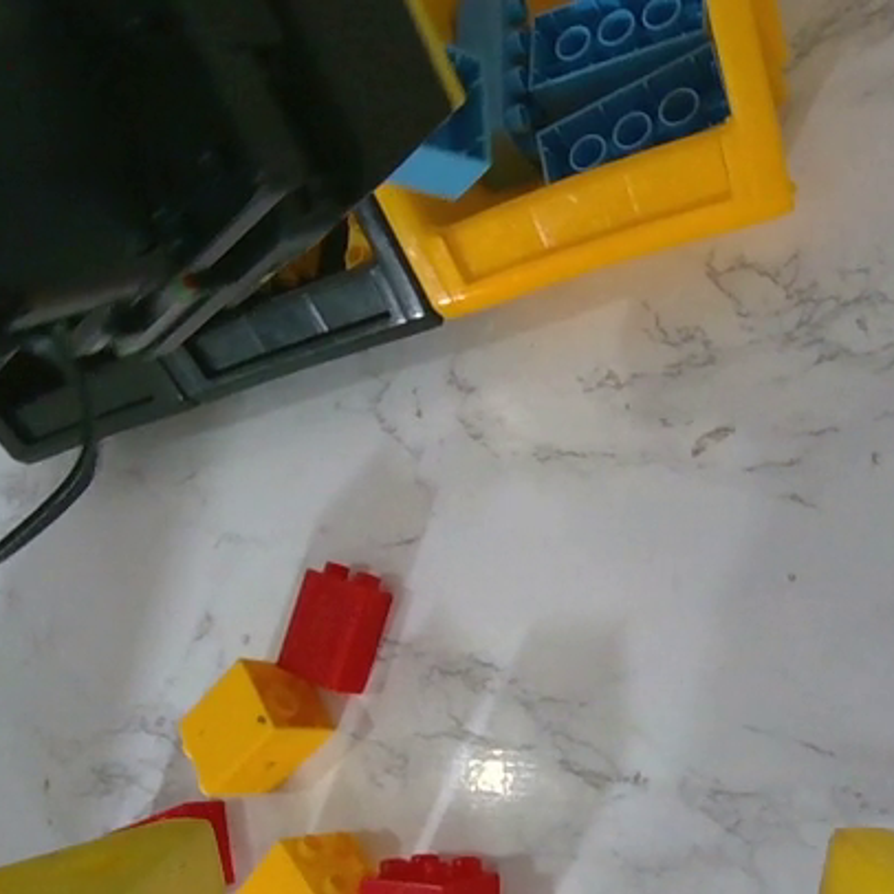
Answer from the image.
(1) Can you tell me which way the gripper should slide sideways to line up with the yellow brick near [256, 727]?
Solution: Left.
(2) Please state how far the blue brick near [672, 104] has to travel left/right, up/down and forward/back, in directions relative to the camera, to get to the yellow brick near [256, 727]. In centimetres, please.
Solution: Left: 13.9 cm, down: 20.3 cm, forward: 2.2 cm.
